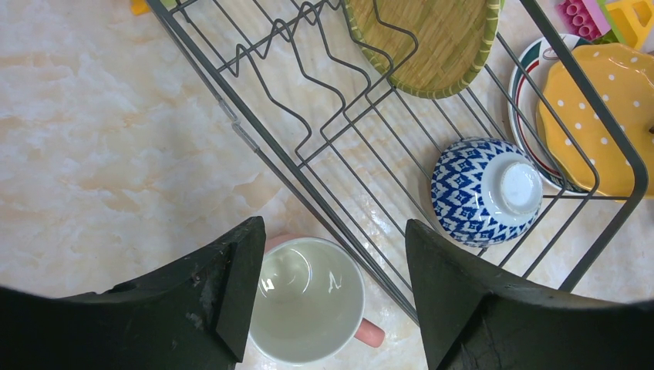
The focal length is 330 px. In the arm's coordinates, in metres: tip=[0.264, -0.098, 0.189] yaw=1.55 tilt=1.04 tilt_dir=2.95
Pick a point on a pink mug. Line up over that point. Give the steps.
Pink mug: pixel (307, 314)
Going straight down, the gripper lands at: (281, 230)
Gap right in the picture ~ 0.016 m
Gap up in the picture ~ -0.066 m
Picture right, in the arm's axes = (cos(yaw), sin(yaw)) = (cos(1.55), sin(1.55)) = (0.021, 1.000)
Picture up, in the arm's axes = (-sin(yaw), cos(yaw)) = (-1.000, 0.021)
Move = gap right * picture right + gap up * picture up = 0.016 * (0.021, 1.000) + (-0.066) * (-1.000, 0.021) = (0.066, 0.015) m
Goal = tip + move = (0.264, -0.098) + (0.066, 0.015) = (0.330, -0.083) m
Distance to move = sqrt(0.066**2 + 0.015**2) = 0.068 m
Already lined up (within 0.02 m)? 0.068 >= 0.02, so no
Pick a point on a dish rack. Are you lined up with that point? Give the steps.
Dish rack: pixel (344, 136)
Going straight down, the gripper lands at: (281, 230)
Gap right in the picture ~ 0.061 m
Gap up in the picture ~ 0.095 m
Picture right, in the arm's axes = (cos(yaw), sin(yaw)) = (cos(1.55), sin(1.55)) = (0.021, 1.000)
Picture up, in the arm's axes = (-sin(yaw), cos(yaw)) = (-1.000, 0.021)
Move = gap right * picture right + gap up * picture up = 0.061 * (0.021, 1.000) + 0.095 * (-1.000, 0.021) = (-0.094, 0.063) m
Goal = tip + move = (0.264, -0.098) + (-0.094, 0.063) = (0.170, -0.035) m
Distance to move = sqrt((-0.094)**2 + 0.063**2) = 0.113 m
Lined up (within 0.02 m)? 0.113 >= 0.02, so no
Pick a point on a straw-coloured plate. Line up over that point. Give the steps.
Straw-coloured plate: pixel (453, 25)
Going straight down, the gripper lands at: (281, 230)
Gap right in the picture ~ 0.101 m
Gap up in the picture ~ 0.145 m
Picture right, in the arm's axes = (cos(yaw), sin(yaw)) = (cos(1.55), sin(1.55)) = (0.021, 1.000)
Picture up, in the arm's axes = (-sin(yaw), cos(yaw)) = (-1.000, 0.021)
Move = gap right * picture right + gap up * picture up = 0.101 * (0.021, 1.000) + 0.145 * (-1.000, 0.021) = (-0.143, 0.104) m
Goal = tip + move = (0.264, -0.098) + (-0.143, 0.104) = (0.121, 0.006) m
Distance to move = sqrt((-0.143)**2 + 0.104**2) = 0.177 m
Already lined up (within 0.02 m)? 0.177 >= 0.02, so no
